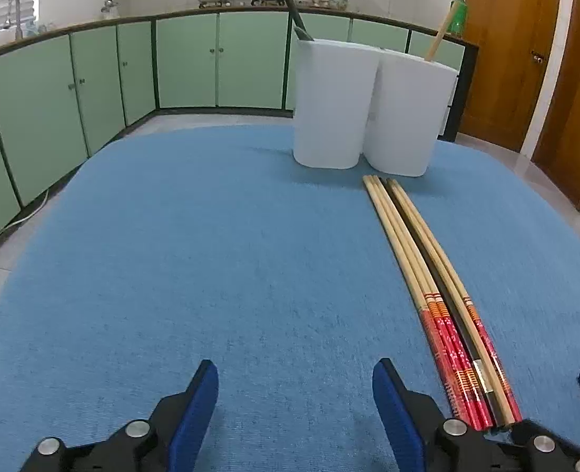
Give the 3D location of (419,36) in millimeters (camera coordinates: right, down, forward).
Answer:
(777, -1261, 1603)

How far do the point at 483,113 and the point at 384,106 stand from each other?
105.87 inches

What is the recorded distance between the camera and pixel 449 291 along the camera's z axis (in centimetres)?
18.9

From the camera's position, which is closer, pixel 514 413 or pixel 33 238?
pixel 514 413

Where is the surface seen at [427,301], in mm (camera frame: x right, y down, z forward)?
(83, 38, 180)

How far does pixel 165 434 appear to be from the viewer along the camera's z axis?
0.07 meters

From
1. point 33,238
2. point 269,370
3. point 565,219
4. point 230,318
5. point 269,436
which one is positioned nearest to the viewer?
point 269,436

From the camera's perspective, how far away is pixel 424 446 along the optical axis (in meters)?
0.06

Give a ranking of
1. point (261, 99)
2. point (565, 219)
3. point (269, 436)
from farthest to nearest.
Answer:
1. point (261, 99)
2. point (565, 219)
3. point (269, 436)

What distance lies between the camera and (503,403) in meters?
0.12

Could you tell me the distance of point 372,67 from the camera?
0.24m

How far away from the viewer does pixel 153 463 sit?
58 millimetres

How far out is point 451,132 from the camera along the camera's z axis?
1.95 meters

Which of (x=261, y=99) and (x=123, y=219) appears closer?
(x=123, y=219)

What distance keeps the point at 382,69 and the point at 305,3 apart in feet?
6.61

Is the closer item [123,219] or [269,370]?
[269,370]

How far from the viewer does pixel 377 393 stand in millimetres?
106

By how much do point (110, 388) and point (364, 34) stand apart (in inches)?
82.73

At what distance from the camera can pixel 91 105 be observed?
1357mm

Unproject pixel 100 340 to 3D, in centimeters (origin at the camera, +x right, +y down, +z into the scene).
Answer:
(-10.3, 5.3, 14.6)

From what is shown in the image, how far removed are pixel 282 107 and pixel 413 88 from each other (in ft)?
6.42

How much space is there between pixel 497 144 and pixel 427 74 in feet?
9.30

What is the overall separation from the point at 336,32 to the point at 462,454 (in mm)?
2111
